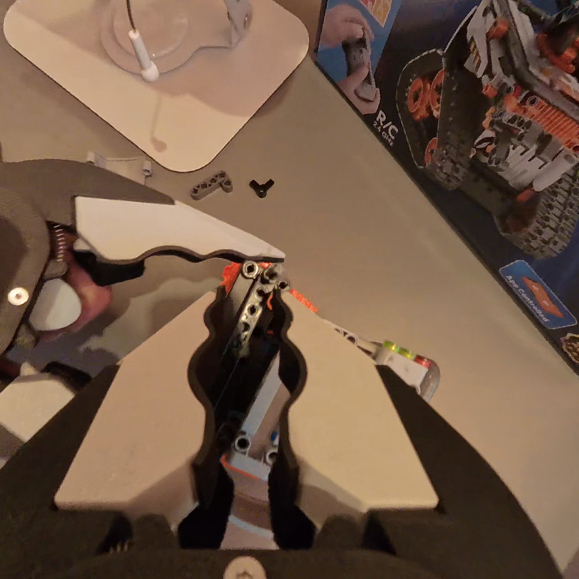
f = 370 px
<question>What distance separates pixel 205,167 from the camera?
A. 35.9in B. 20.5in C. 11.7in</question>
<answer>C.</answer>
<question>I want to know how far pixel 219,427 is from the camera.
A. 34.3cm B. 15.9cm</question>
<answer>B.</answer>
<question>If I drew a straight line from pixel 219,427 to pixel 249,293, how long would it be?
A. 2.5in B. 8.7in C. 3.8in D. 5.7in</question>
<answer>A.</answer>
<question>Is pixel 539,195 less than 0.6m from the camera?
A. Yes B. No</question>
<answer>A.</answer>
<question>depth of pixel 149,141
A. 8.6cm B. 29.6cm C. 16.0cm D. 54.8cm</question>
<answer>B.</answer>
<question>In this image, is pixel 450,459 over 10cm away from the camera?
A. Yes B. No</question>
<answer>B.</answer>
